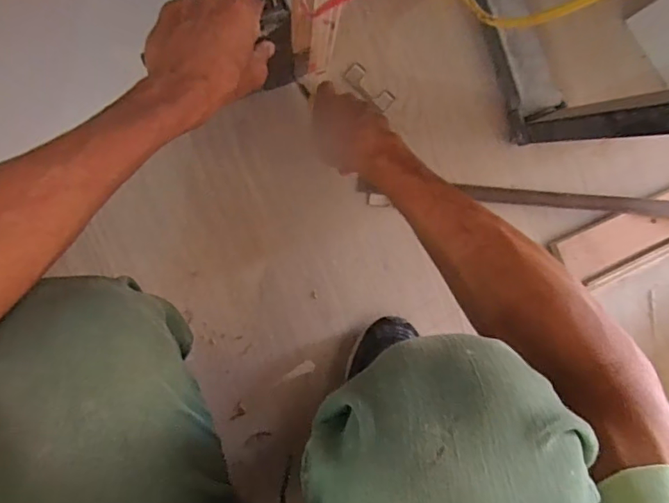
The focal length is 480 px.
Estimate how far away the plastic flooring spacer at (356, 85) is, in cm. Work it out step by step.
Edges: (347, 68), (389, 107)
True size ≈ 7.0 cm
Apparent size = sqrt((389 - 347)^2 + (107 - 68)^2) = 57 px
Depth = focal length * true size / apparent size = 480 * 7.0 / 57 = 58.9 cm
